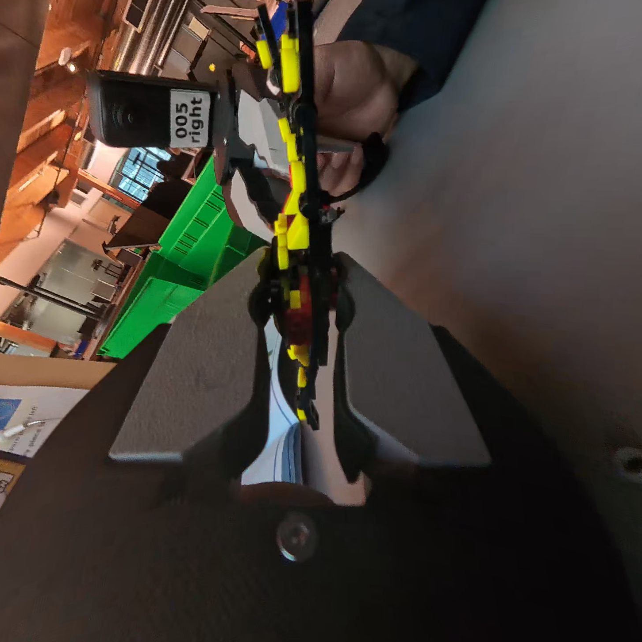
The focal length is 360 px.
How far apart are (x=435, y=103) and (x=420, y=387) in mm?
248

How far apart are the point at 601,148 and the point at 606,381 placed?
0.091m

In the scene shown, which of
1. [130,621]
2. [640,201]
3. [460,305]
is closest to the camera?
[130,621]

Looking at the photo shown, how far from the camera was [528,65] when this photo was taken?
0.185 m

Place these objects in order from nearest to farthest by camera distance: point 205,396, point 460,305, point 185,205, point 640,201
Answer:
point 205,396 < point 640,201 < point 460,305 < point 185,205

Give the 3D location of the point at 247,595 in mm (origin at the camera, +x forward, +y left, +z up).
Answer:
(48, 9, -33)

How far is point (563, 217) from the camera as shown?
137 mm

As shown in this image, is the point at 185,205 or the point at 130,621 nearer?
the point at 130,621

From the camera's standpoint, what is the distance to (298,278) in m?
0.115

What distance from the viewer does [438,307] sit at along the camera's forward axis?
168 mm

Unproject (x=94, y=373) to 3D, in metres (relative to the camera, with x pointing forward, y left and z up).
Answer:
(0.359, 0.232, -0.050)

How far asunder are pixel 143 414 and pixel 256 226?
0.470ft

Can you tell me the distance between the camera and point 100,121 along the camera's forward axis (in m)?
0.206

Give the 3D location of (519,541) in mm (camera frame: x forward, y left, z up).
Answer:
(58, -29, -32)

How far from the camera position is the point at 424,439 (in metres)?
0.070

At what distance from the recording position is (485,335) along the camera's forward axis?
0.144 m

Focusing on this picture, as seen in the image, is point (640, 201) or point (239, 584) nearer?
point (239, 584)

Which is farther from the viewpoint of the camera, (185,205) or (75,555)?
(185,205)

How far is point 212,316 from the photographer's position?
95mm

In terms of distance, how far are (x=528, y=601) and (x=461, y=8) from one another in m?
0.319

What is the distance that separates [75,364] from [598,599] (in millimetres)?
426

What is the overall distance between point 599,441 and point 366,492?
8.9 cm

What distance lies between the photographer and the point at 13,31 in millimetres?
2833
